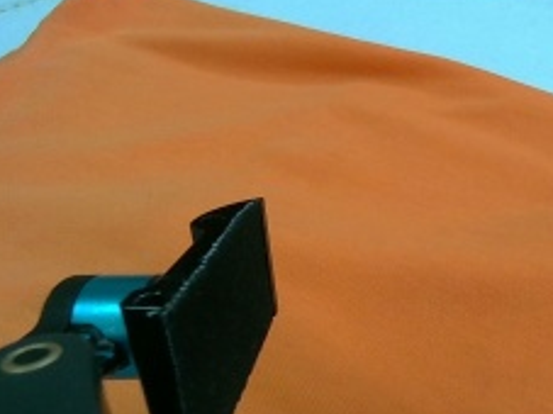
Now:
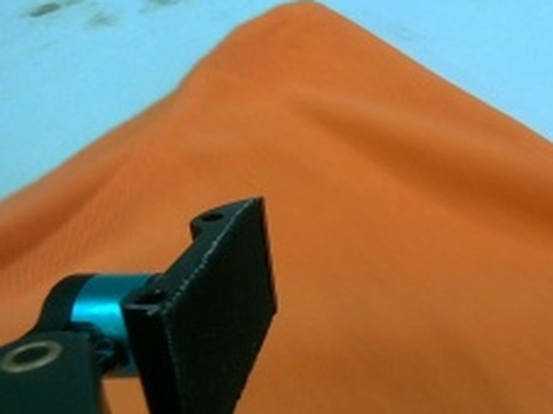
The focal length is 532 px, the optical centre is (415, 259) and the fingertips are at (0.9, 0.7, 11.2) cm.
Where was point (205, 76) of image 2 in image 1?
[47, 30]
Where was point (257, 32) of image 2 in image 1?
out of view
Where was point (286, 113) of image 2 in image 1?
[131, 47]
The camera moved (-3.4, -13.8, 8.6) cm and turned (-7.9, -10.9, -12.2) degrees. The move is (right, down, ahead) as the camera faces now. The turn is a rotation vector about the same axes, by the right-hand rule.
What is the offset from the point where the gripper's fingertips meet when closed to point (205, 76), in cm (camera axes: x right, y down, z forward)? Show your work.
In image 1: (47, 30)
Lens distortion: small
With the camera's turn undone = (47, 30) rotated by (7.9, 10.9, 12.2) degrees = (219, -97)
Shift in y = -97 − 76 = -173 px
Pixels from centre = -97 − 259 = -356 px
Depth = (focal length × move down − pixels from centre × move ahead) / shift = (532 × (-13.8) − (-356) × 8.6) / (-173) = (-7341.6 − (-3061.6)) / (-173) = -4280 / (-173) = 24.7 cm
Right of the camera = (x − centre x) × depth / focal length = (205 − 415) × 24.7 / 532 = -9.8 cm
Down from the camera = (y − centre y) × depth / focal length = (76 − 259) × 24.7 / 532 = -8.5 cm
Offset = (right, down, depth) − fingertips = (-9.8, -8.5, 24.7) − (0.9, 0.7, 11.2) = (-10.7, -9.2, 13.5) cm
Would the fingertips close on that exact spot? no
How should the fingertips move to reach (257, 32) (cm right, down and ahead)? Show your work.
In image 1: out of view, so can't triangulate
Depth ≈ 26.1 cm
Right of the camera ≈ -7.9 cm
Down from the camera ≈ -11.2 cm
Offset = (right, down, depth) − fingertips = (-7.9, -11.2, 26.1) − (0.9, 0.7, 11.2) = (-8.8, -11.9, 14.9) cm
Would the fingertips close on that exact spot? no
